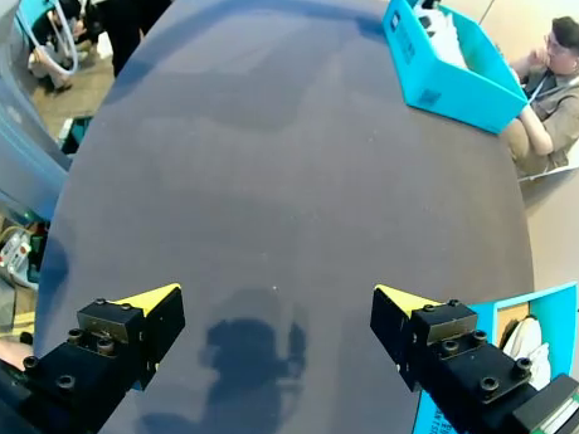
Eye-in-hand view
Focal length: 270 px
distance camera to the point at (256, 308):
33.8 centimeters
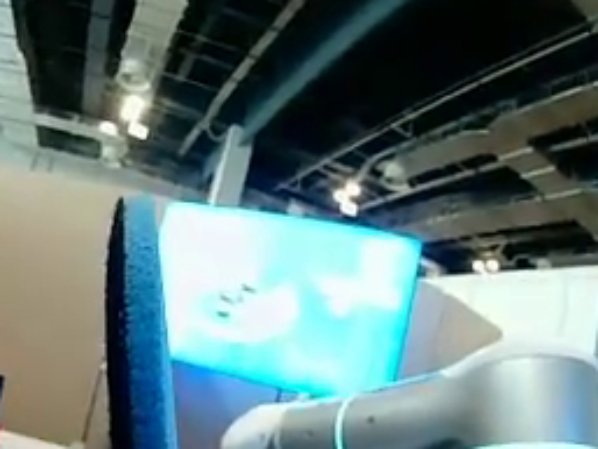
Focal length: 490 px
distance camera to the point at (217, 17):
661.2 centimeters
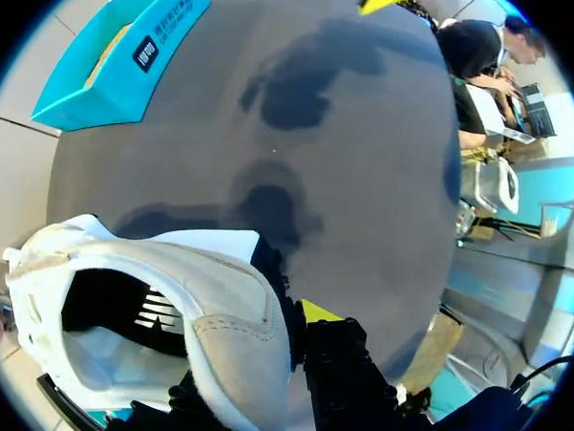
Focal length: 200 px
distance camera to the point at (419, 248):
30.8 centimeters
